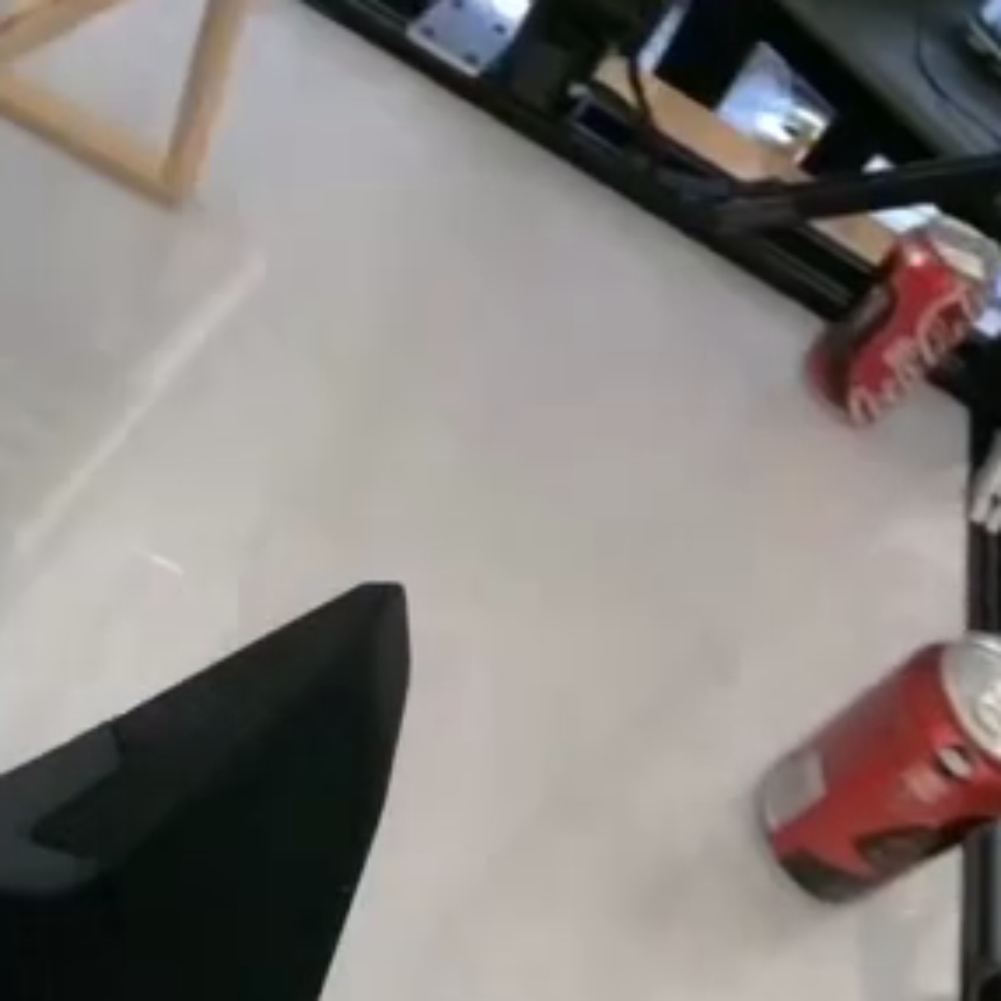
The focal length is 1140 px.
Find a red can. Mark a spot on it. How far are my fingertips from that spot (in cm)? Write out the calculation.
Where the fingertips would meet: pixel (744, 629), depth ≈ 11.0 cm
Red can: pixel (904, 327), depth ≈ 64.0 cm
Forward = object depth − fingertip depth = 64.0 − 11.0 = 53.0 cm
Right of the fingertips ≈ 14.0 cm
Down from the fingertips ≈ -7.8 cm
Total distance = √(forward² + right² + down²) = √(53.0² + 14.0² + (-7.8)²) = 55.4 cm
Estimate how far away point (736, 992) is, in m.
0.422
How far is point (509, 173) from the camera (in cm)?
68.8
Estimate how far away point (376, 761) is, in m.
0.096
